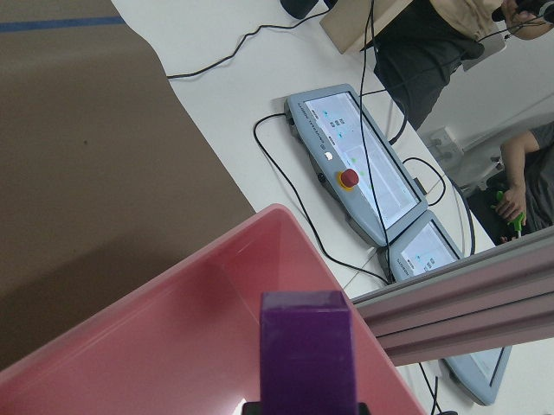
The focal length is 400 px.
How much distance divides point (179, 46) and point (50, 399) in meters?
0.53

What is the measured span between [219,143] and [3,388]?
44.0 cm

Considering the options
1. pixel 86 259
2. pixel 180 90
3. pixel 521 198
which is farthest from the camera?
pixel 521 198

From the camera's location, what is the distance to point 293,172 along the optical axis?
649 mm

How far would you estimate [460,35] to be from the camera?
1.07 metres

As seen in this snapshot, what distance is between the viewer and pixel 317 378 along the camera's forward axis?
0.434 feet

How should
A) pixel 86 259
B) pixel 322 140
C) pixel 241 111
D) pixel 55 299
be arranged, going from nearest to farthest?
1. pixel 55 299
2. pixel 86 259
3. pixel 241 111
4. pixel 322 140

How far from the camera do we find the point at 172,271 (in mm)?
220

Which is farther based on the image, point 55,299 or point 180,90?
point 180,90

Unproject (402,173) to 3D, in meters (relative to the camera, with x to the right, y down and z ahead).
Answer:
(0.245, -0.072, 0.792)

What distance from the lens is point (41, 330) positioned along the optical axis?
25.8 cm

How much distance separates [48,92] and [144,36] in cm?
29.0

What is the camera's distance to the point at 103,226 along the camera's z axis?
12.32 inches

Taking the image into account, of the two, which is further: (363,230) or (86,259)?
(363,230)

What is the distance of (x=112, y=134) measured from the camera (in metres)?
0.35

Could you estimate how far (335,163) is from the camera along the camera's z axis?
0.67 meters

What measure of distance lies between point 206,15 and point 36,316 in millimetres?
593

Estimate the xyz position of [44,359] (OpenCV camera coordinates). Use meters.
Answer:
(-0.100, 0.064, 0.172)

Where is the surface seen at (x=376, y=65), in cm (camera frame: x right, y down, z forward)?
(26.8, -39.0, 108.5)

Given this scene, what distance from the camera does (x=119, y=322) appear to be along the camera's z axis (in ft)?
0.94

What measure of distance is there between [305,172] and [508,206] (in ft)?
4.20

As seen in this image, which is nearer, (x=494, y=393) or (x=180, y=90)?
(x=180, y=90)
